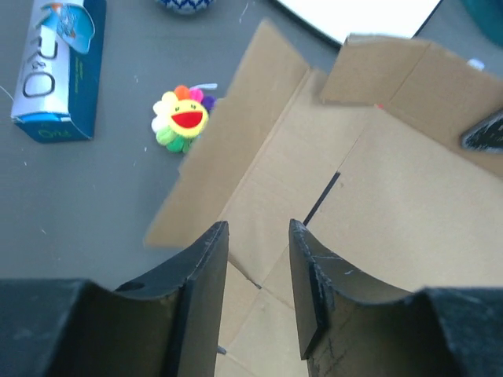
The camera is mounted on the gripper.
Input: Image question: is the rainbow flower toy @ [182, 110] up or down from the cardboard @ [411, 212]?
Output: up
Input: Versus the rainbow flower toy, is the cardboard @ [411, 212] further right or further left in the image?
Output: right
